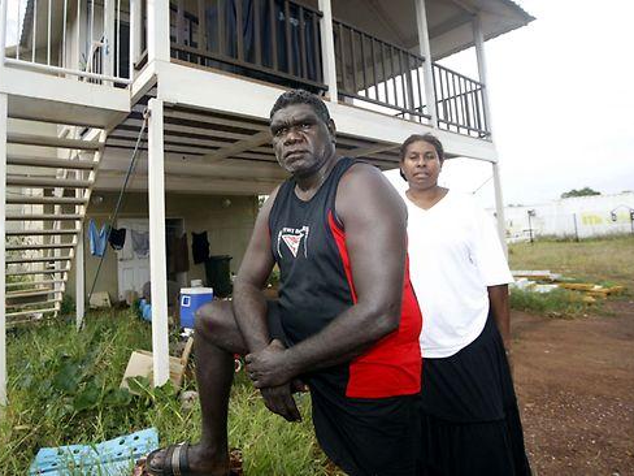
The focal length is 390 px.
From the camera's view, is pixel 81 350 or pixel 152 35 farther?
pixel 81 350

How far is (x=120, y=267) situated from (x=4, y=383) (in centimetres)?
481

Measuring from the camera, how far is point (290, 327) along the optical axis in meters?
1.16

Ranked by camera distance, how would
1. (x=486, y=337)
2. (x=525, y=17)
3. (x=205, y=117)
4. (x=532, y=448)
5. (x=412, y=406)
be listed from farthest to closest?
(x=525, y=17) > (x=205, y=117) > (x=532, y=448) > (x=486, y=337) > (x=412, y=406)

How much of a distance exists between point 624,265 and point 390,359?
1506 centimetres

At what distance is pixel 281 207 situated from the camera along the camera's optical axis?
129cm

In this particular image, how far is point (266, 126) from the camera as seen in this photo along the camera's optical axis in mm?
4076

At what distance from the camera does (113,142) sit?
14.6ft

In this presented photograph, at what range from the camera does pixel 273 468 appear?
203cm

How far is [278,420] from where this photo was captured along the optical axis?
2.40 metres

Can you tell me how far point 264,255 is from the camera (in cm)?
135

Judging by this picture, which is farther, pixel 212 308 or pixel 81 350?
pixel 81 350

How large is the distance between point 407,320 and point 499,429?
2.92 feet

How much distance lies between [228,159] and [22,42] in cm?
484

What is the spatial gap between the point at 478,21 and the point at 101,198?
7.10m

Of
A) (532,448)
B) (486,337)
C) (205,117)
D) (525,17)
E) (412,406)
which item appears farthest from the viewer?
(525,17)

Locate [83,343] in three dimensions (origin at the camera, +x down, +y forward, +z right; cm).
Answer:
(110, 384, -243)

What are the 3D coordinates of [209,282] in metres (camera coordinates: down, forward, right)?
(0.96, 8.20, -2.32)

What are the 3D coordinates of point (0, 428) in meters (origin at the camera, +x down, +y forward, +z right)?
(1.16, 2.21, -1.94)

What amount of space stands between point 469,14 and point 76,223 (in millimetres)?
6787

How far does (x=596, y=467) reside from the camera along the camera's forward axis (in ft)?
8.34

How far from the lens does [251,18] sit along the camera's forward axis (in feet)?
13.1

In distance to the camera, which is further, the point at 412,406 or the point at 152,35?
the point at 152,35
